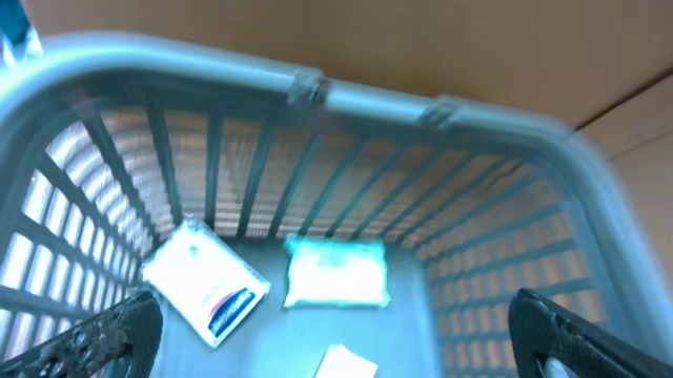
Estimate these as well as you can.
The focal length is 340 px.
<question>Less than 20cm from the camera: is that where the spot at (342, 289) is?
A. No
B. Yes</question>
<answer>A. No</answer>
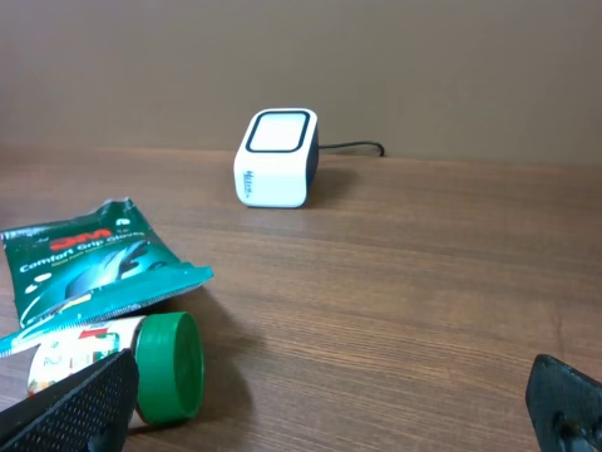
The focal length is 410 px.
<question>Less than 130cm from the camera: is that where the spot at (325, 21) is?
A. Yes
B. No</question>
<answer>A. Yes</answer>
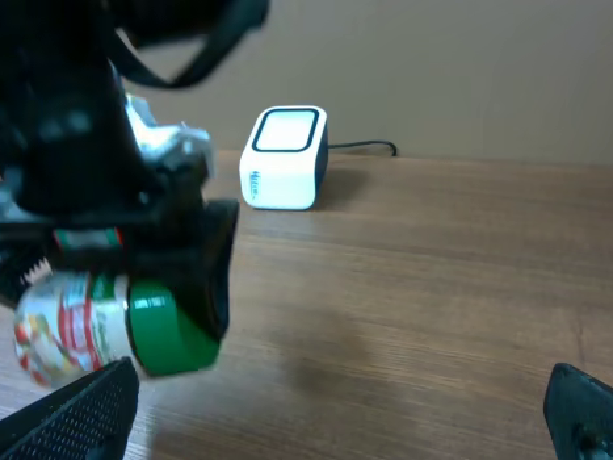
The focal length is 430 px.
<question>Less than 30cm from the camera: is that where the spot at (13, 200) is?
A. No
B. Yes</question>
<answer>B. Yes</answer>
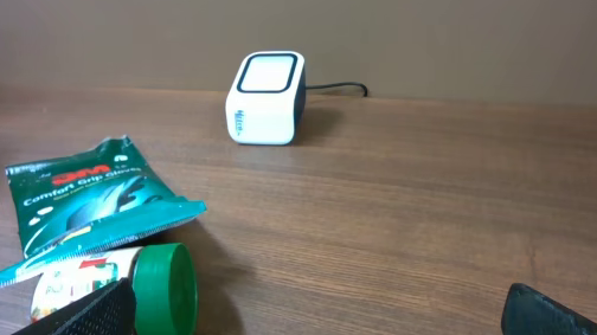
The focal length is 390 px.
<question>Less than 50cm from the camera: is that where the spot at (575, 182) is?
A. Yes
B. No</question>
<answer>A. Yes</answer>
